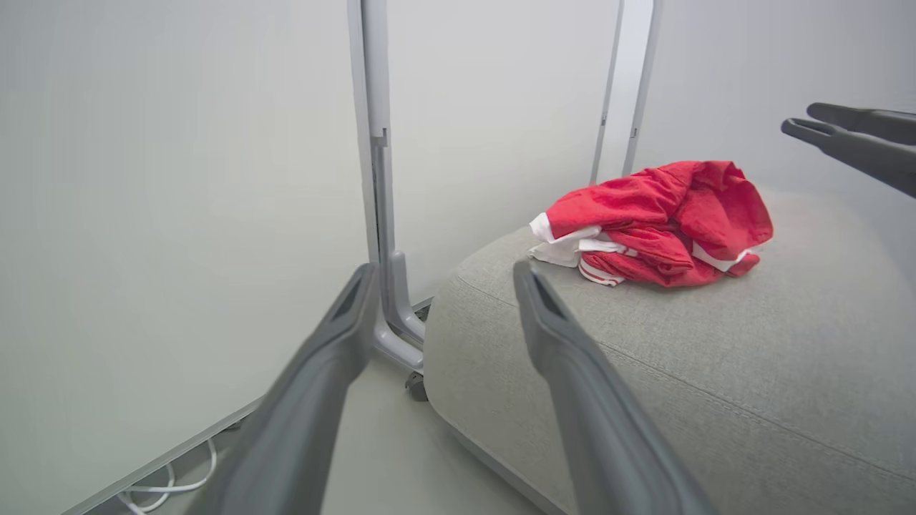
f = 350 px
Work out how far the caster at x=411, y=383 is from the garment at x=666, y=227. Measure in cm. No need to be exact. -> 54 cm.
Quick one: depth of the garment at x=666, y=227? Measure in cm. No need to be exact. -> 40 cm.
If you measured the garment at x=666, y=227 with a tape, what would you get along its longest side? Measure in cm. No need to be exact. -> 27 cm.
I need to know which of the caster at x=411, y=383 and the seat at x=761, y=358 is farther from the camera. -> The caster.
